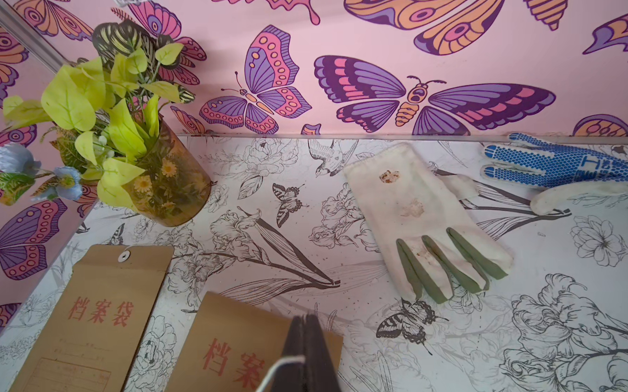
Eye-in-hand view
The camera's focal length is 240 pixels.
> For this image, is the camera closer to point (534, 4) or not, when compared with the blue dotted glove at pixel (556, 164)? (yes/no)
Yes.
> For this image, is the camera closer to the white glove at pixel (421, 215) or not, when compared with point (190, 256)? (yes/no)
Yes.
> For this image, is the camera closer to point (202, 304) or not, when compared with point (30, 88)? (yes/no)
Yes.
> For this image, is the camera closer to point (267, 384) or not, when compared with point (193, 144)? (yes/no)
Yes.
> In the actual world, the white glove at pixel (421, 215) is how far from the blue dotted glove at pixel (556, 164)? [millimeters] Tell me briefly.
Close to 206 mm.
> How far from the camera would you say point (457, 4) is? [millimeters] Tell me briefly.
Maybe 315 mm.
> What is the Euclidean distance between point (193, 144) and point (534, 4)? [millimeters] Tell me briefly.
About 671 mm apart.
